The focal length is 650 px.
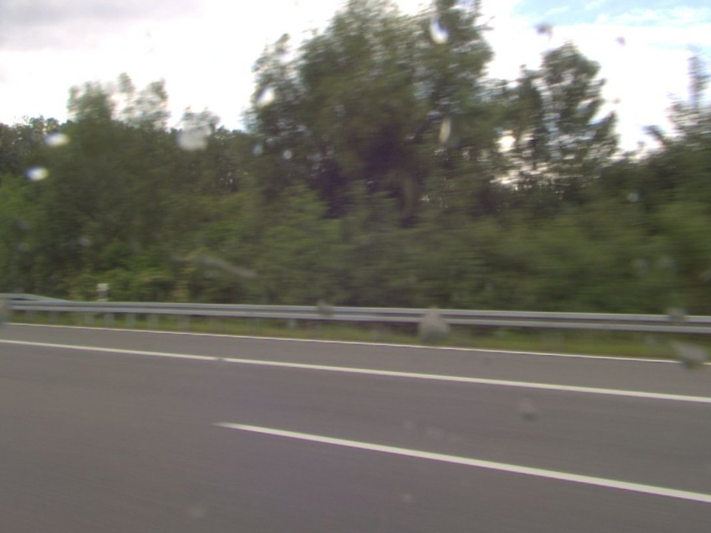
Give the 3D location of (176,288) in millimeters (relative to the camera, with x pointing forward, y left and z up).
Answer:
(22817, 6272, -760)

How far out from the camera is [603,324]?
12916mm

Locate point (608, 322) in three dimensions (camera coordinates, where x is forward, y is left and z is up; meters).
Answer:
(12.91, -4.97, -1.07)

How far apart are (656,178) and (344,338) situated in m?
17.3

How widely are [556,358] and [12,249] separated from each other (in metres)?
25.1

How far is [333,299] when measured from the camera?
1894 centimetres

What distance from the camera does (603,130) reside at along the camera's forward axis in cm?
3020

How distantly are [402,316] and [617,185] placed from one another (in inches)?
740

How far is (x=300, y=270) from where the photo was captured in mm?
19714

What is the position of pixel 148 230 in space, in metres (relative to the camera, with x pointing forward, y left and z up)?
(25.96, 8.24, 1.40)

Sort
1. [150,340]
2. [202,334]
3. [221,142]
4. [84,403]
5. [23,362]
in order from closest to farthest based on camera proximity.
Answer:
[84,403], [23,362], [150,340], [202,334], [221,142]

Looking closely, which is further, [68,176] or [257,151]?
[257,151]

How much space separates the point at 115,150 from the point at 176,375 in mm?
19225

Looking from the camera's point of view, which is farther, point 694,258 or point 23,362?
point 694,258

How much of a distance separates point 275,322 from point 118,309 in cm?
492

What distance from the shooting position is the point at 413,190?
28.6 meters

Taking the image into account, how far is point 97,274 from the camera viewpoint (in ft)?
82.6

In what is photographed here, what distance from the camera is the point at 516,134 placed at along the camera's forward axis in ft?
97.9

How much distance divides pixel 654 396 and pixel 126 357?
874 cm

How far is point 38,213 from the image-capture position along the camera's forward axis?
25.5m

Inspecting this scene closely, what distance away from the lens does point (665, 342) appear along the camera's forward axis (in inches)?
591

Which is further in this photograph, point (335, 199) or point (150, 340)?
point (335, 199)

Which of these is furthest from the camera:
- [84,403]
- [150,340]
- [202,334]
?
[202,334]
